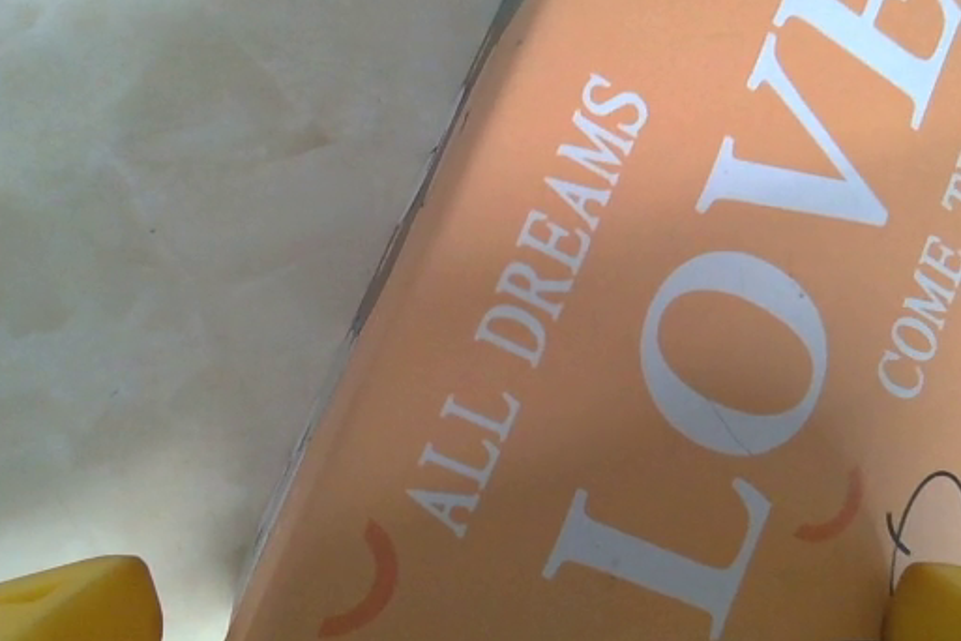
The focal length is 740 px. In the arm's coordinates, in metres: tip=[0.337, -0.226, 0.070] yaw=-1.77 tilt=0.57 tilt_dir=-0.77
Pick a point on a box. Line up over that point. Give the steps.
Box: pixel (744, 325)
Going straight down, the gripper lands at: (524, 601)
Gap right in the image: about 0.020 m
Gap up in the image: about 0.036 m
Image right, in the arm's axes = (cos(yaw), sin(yaw)) = (cos(-1.77), sin(-1.77)) = (-0.198, -0.980)
Image up, in the arm's axes = (-sin(yaw), cos(yaw)) = (0.980, -0.198)
Move = gap right * image right + gap up * image up = 0.020 * (-0.198, -0.980) + 0.036 * (0.980, -0.198) = (0.031, -0.027) m
Target = tip + move = (0.337, -0.226) + (0.031, -0.027) = (0.368, -0.253) m
Length of the move = sqrt(0.031^2 + (-0.027)^2) = 0.041 m
Lined up already (within 0.02 m)? 0.041 >= 0.02, so no
